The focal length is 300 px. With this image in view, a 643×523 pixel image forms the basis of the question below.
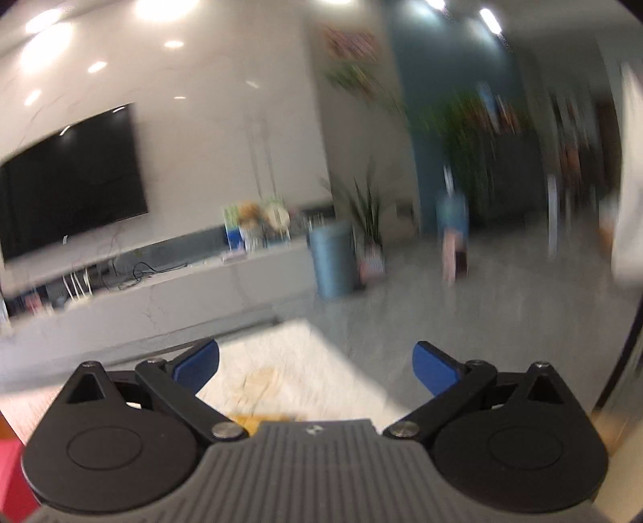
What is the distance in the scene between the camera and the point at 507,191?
2.135 m

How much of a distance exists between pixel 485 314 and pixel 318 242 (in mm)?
884

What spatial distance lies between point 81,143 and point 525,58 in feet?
14.976

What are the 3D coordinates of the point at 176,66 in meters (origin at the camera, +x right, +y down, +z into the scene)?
(-0.853, -1.246, 1.358)

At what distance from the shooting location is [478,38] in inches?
81.13

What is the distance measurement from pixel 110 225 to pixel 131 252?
0.213 meters

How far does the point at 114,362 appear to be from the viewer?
1236 millimetres

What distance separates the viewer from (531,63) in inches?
95.33

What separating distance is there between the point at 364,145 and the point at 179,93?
126.5 centimetres

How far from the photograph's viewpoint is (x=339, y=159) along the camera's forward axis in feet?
6.213

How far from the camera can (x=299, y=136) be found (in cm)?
175.2

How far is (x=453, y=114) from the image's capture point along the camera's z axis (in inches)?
76.98

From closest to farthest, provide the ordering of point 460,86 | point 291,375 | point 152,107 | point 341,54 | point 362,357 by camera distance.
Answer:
point 291,375, point 362,357, point 152,107, point 341,54, point 460,86

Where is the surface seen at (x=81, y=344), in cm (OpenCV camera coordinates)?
(-135.5, 41.0, 130.1)

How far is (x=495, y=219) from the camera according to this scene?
85.21 inches

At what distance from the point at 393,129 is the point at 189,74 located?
1454 mm

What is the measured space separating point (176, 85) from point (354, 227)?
147.9cm

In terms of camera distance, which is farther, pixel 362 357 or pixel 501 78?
pixel 501 78

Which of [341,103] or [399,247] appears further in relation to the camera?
[399,247]

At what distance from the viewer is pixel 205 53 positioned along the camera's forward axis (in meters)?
1.397

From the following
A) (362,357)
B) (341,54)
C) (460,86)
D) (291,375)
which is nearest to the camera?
(291,375)

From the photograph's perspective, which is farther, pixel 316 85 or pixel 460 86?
pixel 460 86

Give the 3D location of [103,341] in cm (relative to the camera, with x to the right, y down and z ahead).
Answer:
(-121.1, 38.9, 135.2)
